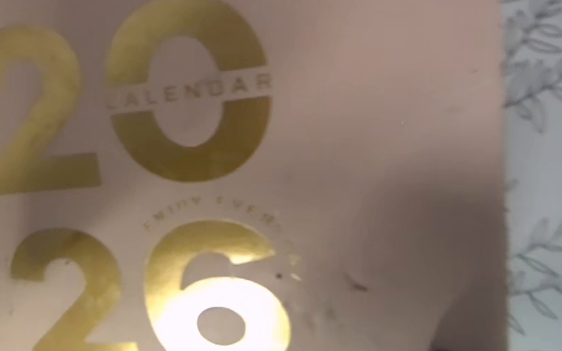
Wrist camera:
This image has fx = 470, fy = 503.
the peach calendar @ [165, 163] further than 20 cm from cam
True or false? False
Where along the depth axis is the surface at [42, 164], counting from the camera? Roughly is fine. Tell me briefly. Depth: 10 cm.
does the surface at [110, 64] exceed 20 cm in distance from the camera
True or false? False
